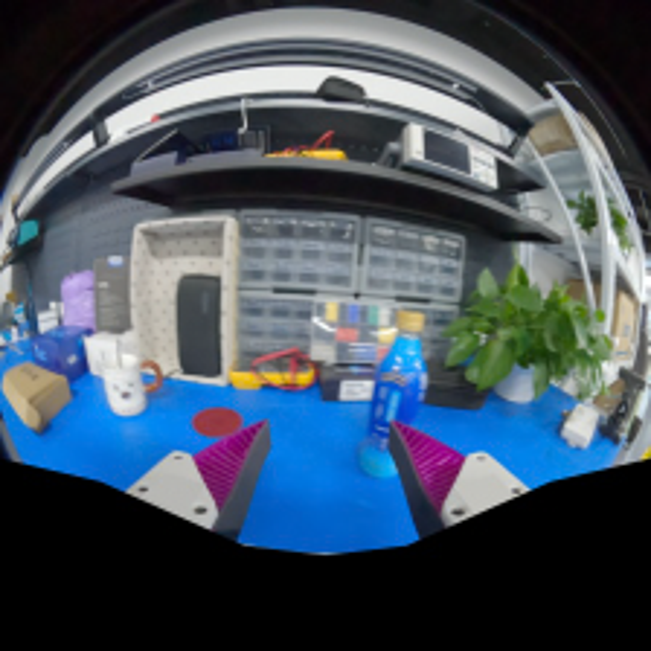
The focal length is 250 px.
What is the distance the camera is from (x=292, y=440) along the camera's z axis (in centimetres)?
35.4

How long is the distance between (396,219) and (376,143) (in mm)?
247

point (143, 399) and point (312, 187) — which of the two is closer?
point (143, 399)

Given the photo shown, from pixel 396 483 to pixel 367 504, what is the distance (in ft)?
0.17

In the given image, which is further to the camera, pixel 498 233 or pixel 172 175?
pixel 498 233

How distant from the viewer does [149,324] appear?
51.1 cm

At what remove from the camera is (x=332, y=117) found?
0.47 metres

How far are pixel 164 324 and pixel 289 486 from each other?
0.49m

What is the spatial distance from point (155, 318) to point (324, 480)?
53.5 cm

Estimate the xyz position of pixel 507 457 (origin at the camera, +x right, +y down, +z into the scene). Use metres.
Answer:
(0.286, 0.213, 0.280)

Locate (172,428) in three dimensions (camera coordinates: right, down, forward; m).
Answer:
(-0.247, 0.168, 0.325)

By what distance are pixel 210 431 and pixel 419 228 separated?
1.952 ft

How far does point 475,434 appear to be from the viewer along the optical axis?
0.36 metres

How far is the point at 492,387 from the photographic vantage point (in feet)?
1.76

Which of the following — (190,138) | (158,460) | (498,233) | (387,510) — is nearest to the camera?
(387,510)

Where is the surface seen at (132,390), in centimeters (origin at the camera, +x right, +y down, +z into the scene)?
(-32.7, 11.2, 31.8)

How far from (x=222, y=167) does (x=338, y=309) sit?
1.221ft

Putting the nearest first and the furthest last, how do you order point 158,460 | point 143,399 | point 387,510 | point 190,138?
point 387,510 < point 158,460 < point 143,399 < point 190,138

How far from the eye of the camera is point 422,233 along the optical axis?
54.5 centimetres

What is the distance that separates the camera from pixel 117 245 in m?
0.63

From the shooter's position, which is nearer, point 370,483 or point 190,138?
point 370,483

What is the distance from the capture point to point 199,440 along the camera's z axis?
1.035 ft

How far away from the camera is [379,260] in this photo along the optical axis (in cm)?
55.8
